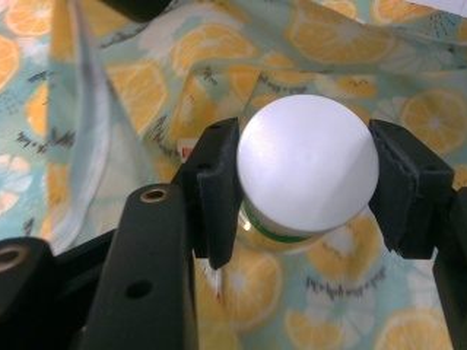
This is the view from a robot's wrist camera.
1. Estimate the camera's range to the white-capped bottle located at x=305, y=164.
8.3 centimeters.
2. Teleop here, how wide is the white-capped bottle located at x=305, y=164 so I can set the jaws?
3.9 centimeters.
